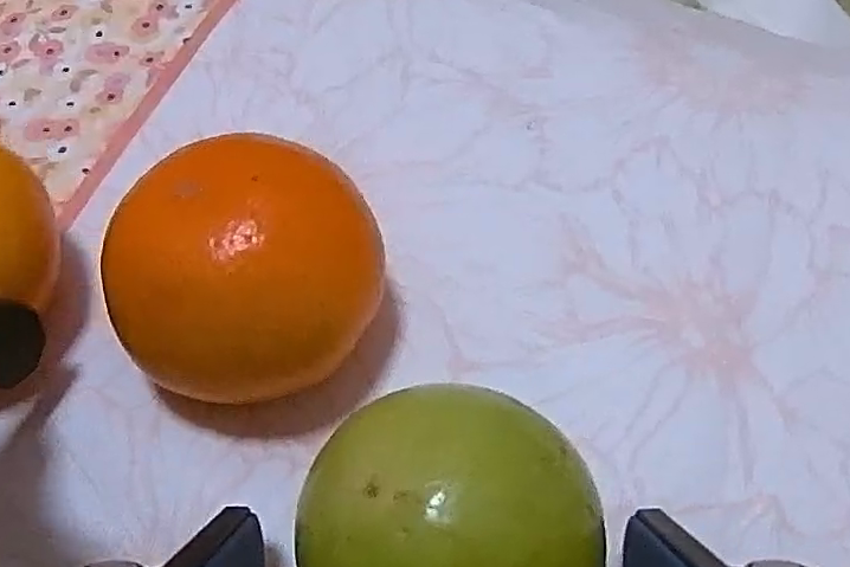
Which direction, left or right, in the image should the small orange fruit @ (244,258) be carried to place it onto the green apple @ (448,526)? Answer: right
Which image direction, right or left, takes a centred tool toward the small orange fruit @ (244,258)? Answer: left
Which is nearer to bumping into the bottom border of the picture: the small orange fruit @ (244,258) or the green apple? Answer: the green apple
Which has less clearance from the photo's top edge, the small orange fruit @ (244,258) or the green apple? Answer: the small orange fruit
